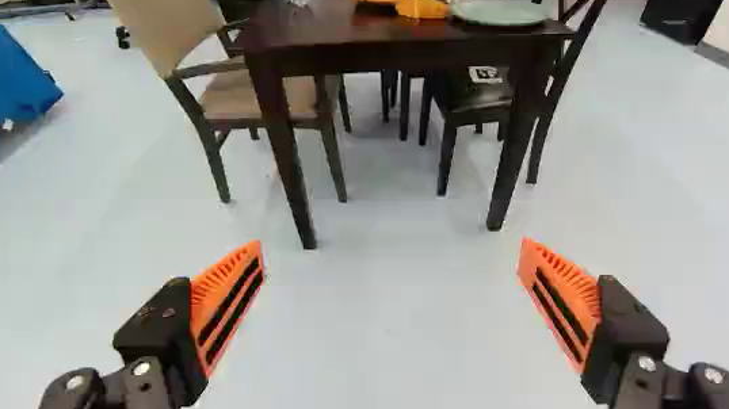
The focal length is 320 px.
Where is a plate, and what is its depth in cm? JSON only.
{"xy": [497, 12], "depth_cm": 81.0}
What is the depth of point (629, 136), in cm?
169.9
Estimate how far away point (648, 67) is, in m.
2.427
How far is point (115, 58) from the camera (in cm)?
249.0
